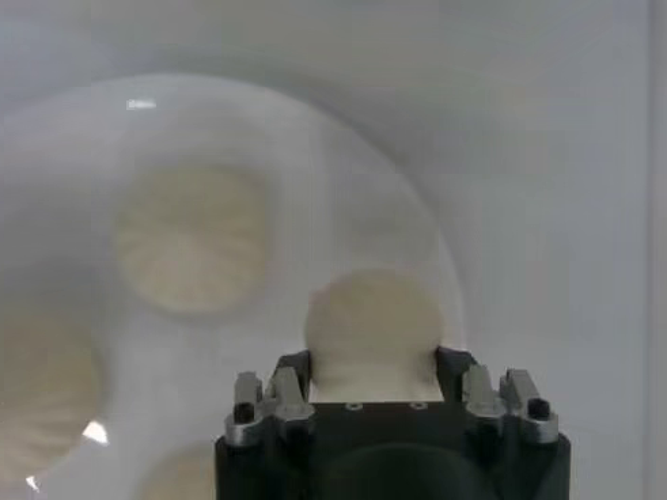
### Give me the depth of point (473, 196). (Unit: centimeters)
I'd say 33.1 cm.

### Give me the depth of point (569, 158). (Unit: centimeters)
I'd say 35.7 cm.

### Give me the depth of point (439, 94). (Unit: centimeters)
I'd say 32.7 cm.

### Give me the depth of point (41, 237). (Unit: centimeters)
I'd say 24.8 cm.

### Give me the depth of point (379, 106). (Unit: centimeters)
I'd say 31.3 cm.

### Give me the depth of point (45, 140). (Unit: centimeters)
I'd say 24.5 cm.

